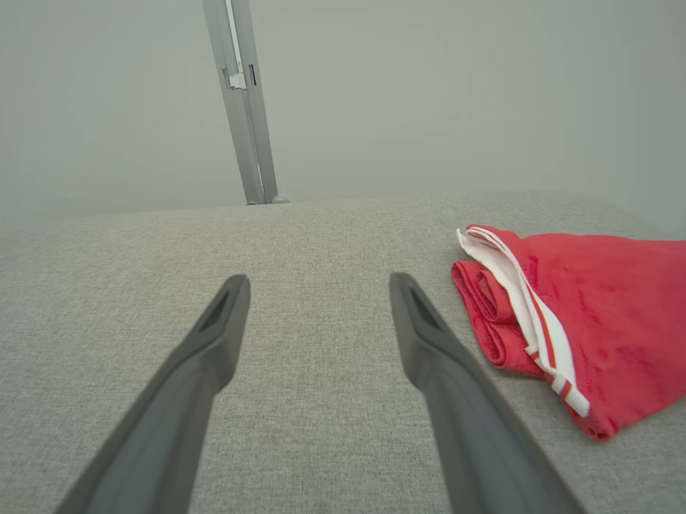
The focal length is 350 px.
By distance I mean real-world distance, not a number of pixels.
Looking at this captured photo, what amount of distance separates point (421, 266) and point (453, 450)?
23.8 cm

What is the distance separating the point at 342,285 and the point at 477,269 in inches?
3.89

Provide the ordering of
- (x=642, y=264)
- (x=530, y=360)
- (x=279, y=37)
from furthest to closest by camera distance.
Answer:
(x=279, y=37) > (x=642, y=264) > (x=530, y=360)

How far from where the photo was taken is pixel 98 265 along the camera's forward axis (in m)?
0.31

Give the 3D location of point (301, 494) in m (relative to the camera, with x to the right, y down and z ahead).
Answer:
(-0.019, 0.112, 0.163)

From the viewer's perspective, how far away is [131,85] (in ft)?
1.86

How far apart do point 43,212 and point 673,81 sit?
47.35 inches

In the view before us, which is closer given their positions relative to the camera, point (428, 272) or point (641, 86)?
point (428, 272)

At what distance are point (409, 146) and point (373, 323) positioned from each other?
0.48 metres

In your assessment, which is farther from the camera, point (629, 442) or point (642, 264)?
point (642, 264)

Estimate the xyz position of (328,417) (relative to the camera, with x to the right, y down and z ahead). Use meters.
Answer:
(-0.008, 0.088, 0.192)

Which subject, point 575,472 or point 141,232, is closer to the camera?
point 575,472

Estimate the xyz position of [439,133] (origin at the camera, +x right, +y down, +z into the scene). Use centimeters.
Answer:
(16.8, -21.8, 63.6)

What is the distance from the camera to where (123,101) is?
1.904 feet

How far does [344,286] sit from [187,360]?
207mm

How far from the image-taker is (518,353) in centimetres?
21.4

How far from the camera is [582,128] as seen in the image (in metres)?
0.64

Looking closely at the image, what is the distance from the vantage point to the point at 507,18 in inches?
21.69

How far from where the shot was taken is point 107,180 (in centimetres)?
65.2

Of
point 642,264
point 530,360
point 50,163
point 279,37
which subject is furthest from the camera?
point 50,163

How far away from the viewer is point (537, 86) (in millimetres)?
603

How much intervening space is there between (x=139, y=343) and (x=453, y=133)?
594mm

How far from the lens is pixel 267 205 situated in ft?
1.37
